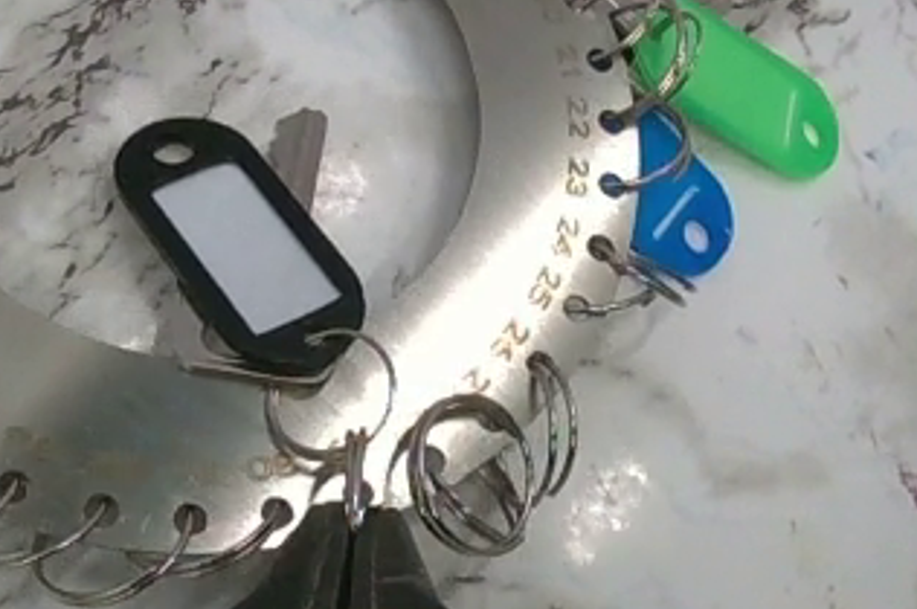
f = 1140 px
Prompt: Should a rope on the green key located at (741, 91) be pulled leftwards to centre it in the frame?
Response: yes

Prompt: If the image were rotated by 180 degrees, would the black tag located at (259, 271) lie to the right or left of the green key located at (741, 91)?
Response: right

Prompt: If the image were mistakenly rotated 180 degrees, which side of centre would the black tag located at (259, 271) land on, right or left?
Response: right

